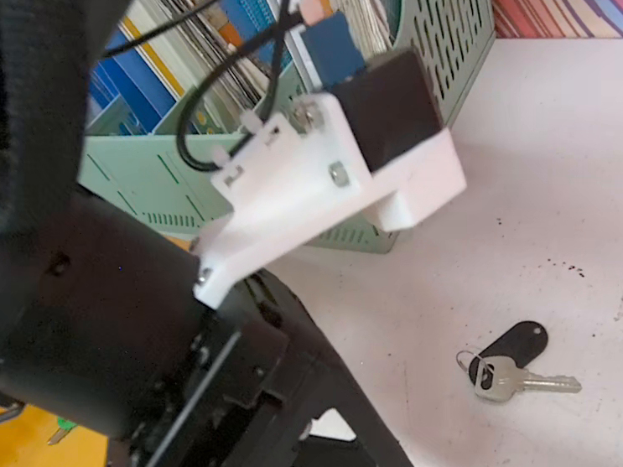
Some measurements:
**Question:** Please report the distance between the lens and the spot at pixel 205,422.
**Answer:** 0.158 m

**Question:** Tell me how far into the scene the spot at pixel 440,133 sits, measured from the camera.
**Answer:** 0.172 m

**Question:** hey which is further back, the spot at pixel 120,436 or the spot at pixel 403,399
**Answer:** the spot at pixel 403,399

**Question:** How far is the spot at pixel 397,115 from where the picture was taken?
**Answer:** 0.170 m

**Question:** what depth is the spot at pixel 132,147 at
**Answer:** 0.460 m

